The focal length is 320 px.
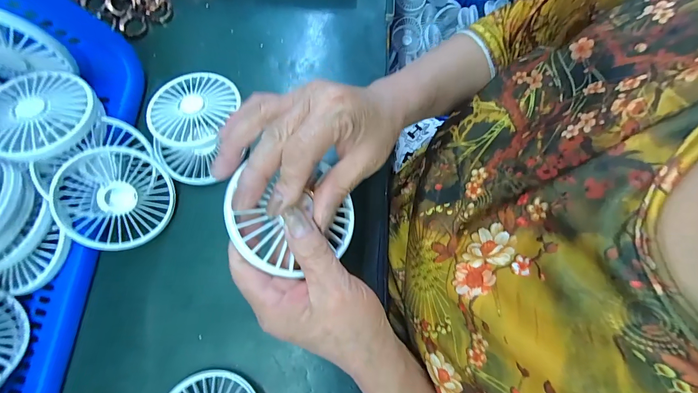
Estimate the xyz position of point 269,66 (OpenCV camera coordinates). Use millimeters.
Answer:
(-85, -139, 344)

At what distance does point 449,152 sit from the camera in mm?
246

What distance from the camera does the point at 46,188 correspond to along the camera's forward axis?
0.27 metres

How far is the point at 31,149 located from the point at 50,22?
11.0 cm

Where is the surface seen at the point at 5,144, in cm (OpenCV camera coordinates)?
(-27.1, -4.1, 25.2)

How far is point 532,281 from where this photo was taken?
170 millimetres

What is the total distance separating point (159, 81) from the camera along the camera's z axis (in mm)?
330

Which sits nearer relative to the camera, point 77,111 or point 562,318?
point 562,318

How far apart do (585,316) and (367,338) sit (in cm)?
11.0

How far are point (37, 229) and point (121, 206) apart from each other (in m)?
0.06

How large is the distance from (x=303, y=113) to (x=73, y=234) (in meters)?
0.23

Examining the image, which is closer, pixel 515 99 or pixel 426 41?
pixel 515 99

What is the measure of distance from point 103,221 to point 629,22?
0.40 metres

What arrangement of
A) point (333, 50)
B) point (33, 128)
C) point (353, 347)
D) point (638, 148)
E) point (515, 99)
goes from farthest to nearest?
1. point (333, 50)
2. point (33, 128)
3. point (515, 99)
4. point (353, 347)
5. point (638, 148)

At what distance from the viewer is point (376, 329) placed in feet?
0.63

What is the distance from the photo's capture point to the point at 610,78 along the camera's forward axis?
0.569 ft

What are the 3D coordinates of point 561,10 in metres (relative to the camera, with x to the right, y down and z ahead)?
(0.158, -0.138, 0.238)

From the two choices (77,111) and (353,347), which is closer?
(353,347)

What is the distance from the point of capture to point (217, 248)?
1.022 ft

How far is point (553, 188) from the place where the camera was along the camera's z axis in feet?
0.55

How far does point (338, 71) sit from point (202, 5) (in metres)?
0.17

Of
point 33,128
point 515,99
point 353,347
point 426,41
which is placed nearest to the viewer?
point 353,347

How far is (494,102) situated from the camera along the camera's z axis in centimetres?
22.2
